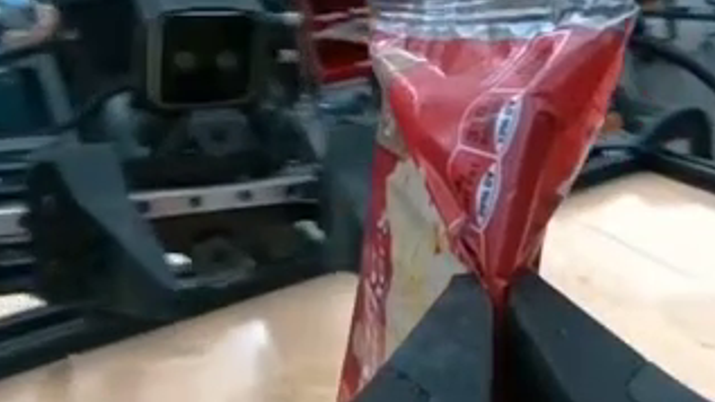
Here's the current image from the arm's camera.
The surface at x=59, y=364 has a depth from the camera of 0.564 metres.
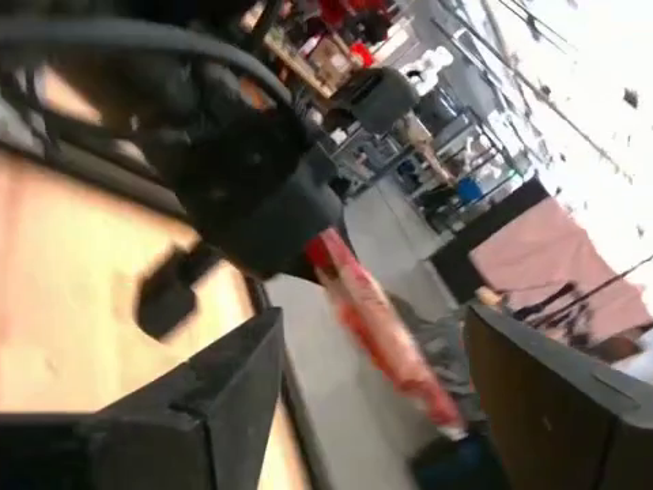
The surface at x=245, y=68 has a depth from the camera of 0.178 metres.
